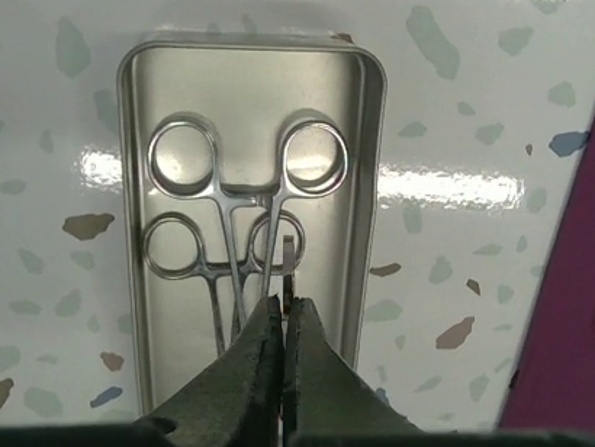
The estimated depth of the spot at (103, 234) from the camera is 22.8 cm.
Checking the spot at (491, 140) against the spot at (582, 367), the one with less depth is the spot at (491, 140).
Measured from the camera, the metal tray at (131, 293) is 23.6 cm away.
